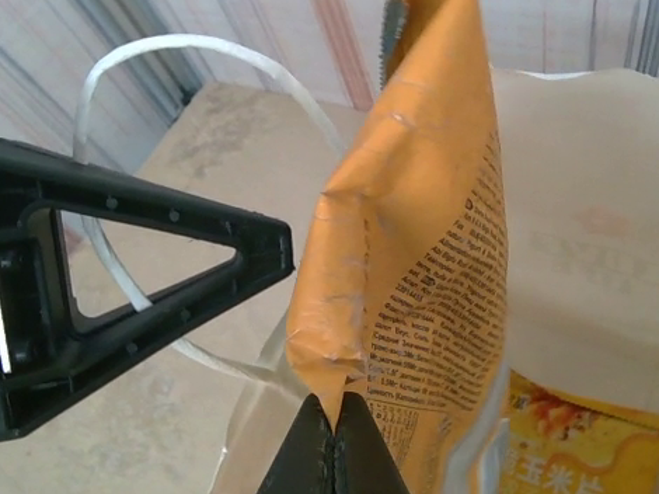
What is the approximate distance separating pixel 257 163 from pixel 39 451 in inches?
14.01

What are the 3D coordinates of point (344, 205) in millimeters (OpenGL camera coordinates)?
(2, 7, -90)

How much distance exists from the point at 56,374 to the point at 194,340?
1.321 feet

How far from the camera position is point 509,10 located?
15.95 inches

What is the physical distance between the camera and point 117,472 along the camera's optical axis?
47.9cm

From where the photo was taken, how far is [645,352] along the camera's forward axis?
14.59 inches

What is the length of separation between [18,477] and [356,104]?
49.4 cm

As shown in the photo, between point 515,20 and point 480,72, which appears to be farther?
point 515,20

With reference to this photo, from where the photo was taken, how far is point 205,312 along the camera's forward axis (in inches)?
5.85

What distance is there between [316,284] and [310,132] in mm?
540

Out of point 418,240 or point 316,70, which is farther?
point 316,70

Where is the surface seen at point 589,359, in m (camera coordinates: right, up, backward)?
(0.182, -0.079, -0.387)

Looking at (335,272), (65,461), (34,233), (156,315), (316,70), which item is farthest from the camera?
(316,70)

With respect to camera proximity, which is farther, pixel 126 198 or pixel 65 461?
pixel 65 461

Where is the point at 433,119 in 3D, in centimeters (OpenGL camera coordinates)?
(1.8, 2.2, -9.5)

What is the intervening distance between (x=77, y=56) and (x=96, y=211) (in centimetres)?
60.5

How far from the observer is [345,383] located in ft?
0.289

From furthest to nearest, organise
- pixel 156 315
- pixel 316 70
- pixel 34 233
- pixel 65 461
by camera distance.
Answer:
pixel 316 70 → pixel 65 461 → pixel 156 315 → pixel 34 233

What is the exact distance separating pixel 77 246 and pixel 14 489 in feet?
0.917

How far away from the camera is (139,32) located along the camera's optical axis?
66.9 cm

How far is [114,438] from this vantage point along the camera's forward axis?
0.496 meters

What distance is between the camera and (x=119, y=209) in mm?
128

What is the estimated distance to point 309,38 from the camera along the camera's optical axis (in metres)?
0.551
